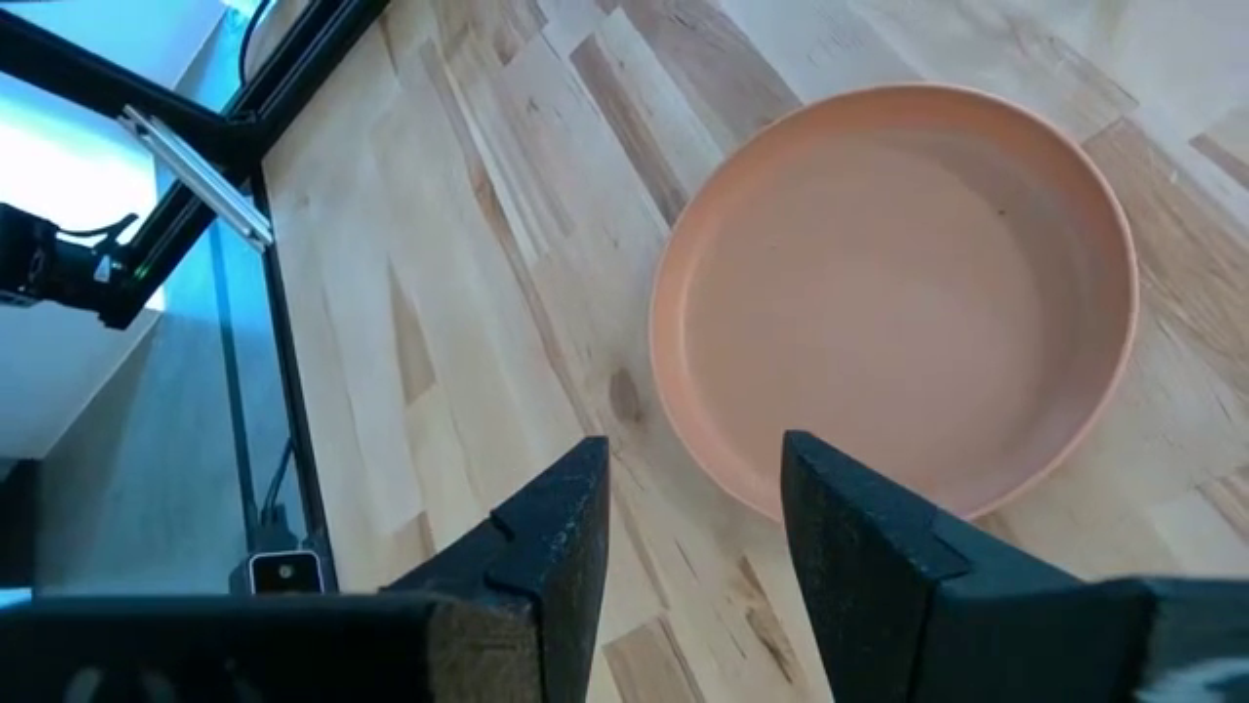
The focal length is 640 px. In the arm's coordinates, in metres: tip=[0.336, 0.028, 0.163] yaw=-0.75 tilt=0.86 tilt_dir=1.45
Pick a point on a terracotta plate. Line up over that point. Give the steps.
Terracotta plate: at (894, 305)
Spot straight below the gripper: (914, 510)
Error right in the image ≈ 0.002 m
Error up in the image ≈ 0.083 m
Image right, in the arm's axes = (cos(yaw), sin(yaw)) = (cos(-0.75), sin(-0.75)) = (0.732, -0.682)
Image up, in the arm's axes = (-sin(yaw), cos(yaw)) = (0.682, 0.732)
Move = error right × image right + error up × image up = 0.002 × (0.732, -0.682) + 0.083 × (0.682, 0.732) = (0.058, 0.059) m
New position = tip + move = (0.336, 0.028) + (0.058, 0.059) = (0.394, 0.087) m
Length of the move = √(0.058² + 0.059²) = 0.083 m
Lined up to begin with (within 0.02 m)? 0.083 ≥ 0.02, so no
